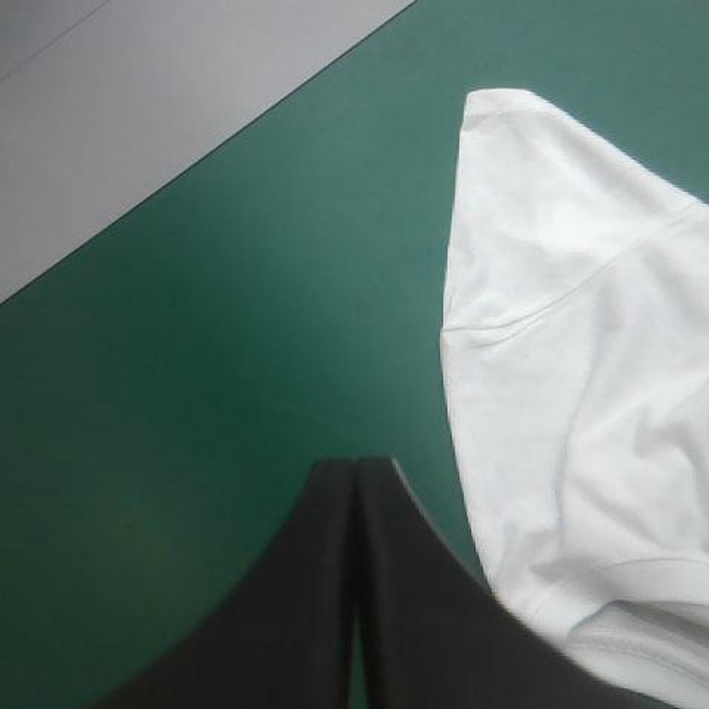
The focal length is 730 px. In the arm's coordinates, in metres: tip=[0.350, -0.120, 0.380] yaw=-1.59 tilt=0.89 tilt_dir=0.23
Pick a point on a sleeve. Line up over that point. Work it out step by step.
Sleeve: pixel (519, 163)
Spot straight below the gripper: (536, 639)
Gap right in the image ≈ 0.031 m (measured parallel to the ground, though from here the point appears left of the landing spot)
Gap up in the image ≈ 0.295 m
Image right, in the arm's axes = (cos(yaw), sin(yaw)) = (cos(-1.59), sin(-1.59)) = (-0.019, -1.000)
Image up, in the arm's axes = (-sin(yaw), cos(yaw)) = (1.000, -0.019)
Move = gap right * image right + gap up * image up = 0.031 * (-0.019, -1.000) + 0.295 * (1.000, -0.019) = (0.294, -0.037) m
Goal = tip + move = (0.350, -0.120) + (0.294, -0.037) = (0.644, -0.157) m
Length of the move = sqrt(0.294^2 + (-0.037)^2) = 0.296 m
Lined up before the move (within 0.02 m)? 0.296 >= 0.02, so no
